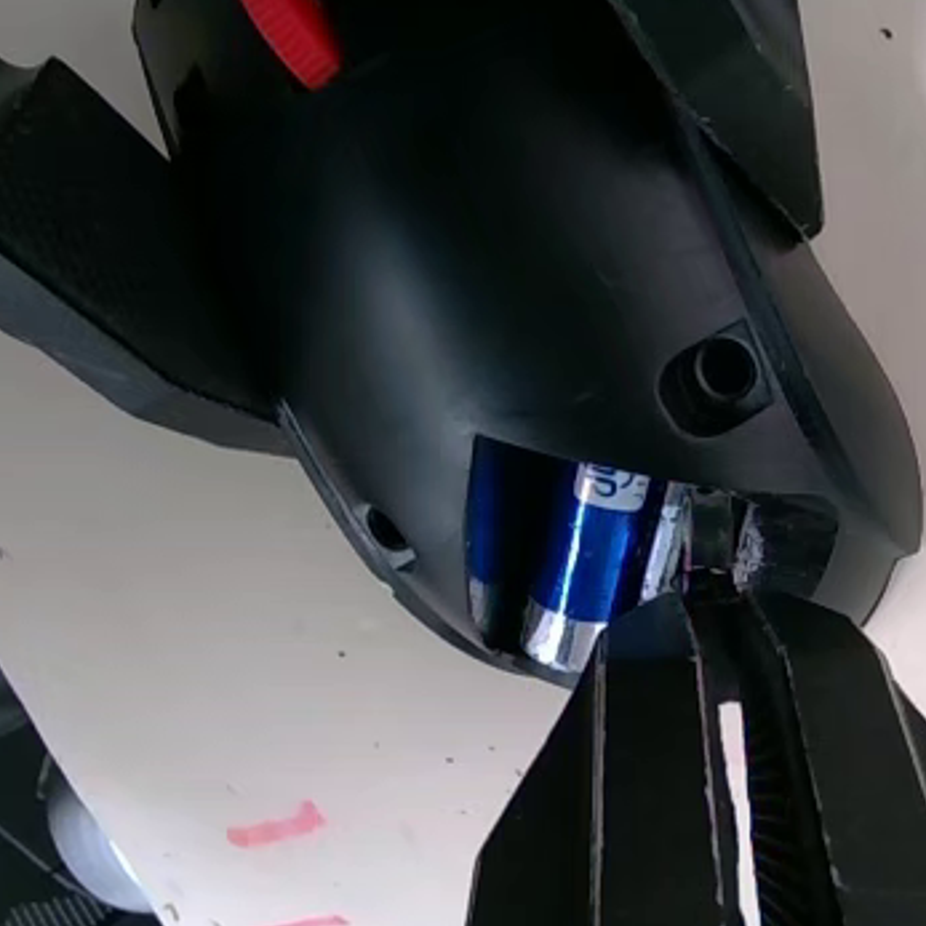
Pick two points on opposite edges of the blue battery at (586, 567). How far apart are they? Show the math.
True size ~ 1.1 cm
Endpoints: (543, 556), (638, 582)
Size in pixels = sqrt((638 - 543)**2 + (582 - 556)**2) = 98 px
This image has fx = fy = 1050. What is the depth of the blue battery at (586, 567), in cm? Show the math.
Depth = focal length * true size / size in pixels = 1050 * 1.1 / 98 = 11.8 cm
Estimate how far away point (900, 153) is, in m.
0.106
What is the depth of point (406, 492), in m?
0.105
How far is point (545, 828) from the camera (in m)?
0.068
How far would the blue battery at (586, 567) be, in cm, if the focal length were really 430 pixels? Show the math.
Depth = focal length * true size / size in pixels = 430 * 1.1 / 98 = 4.8 cm
